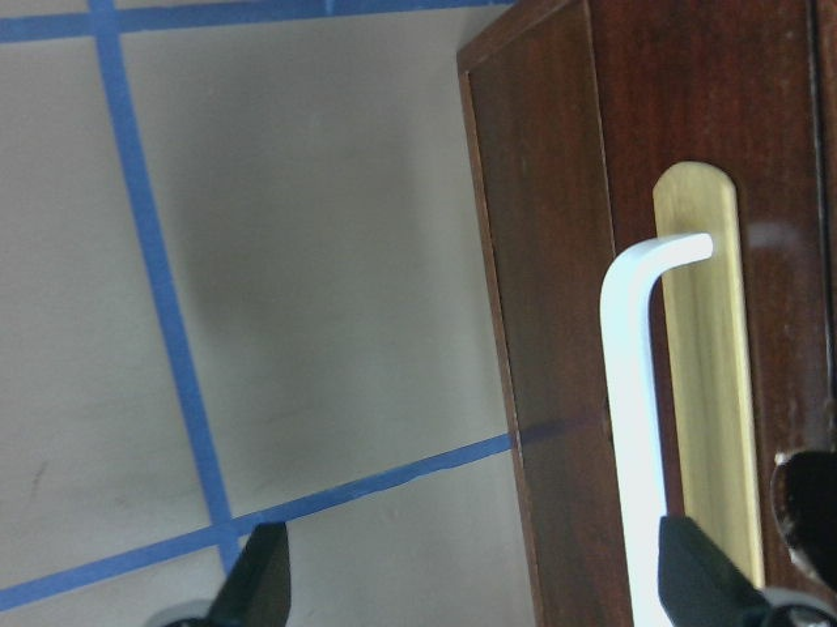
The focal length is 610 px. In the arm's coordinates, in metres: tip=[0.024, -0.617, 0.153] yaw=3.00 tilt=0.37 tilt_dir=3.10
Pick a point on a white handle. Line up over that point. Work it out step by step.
White handle: pixel (632, 274)
Going straight down, the gripper lands at: (335, 407)
Gap right in the picture ≈ 0.049 m
Gap up in the picture ≈ 0.067 m
Picture right, in the arm's axes = (cos(yaw), sin(yaw)) = (cos(3.00), sin(3.00)) = (-0.990, 0.141)
Picture up, in the arm's axes = (-sin(yaw), cos(yaw)) = (-0.141, -0.990)
Move = gap right × picture right + gap up × picture up = 0.049 × (-0.990, 0.141) + 0.067 × (-0.141, -0.990) = (-0.058, -0.059) m
New position = tip + move = (0.024, -0.617) + (-0.058, -0.059) = (-0.034, -0.676) m
Length of the move = √((-0.058)² + (-0.059)²) = 0.083 m
Lined up already (within 0.02 m)? 0.083 ≥ 0.02, so no
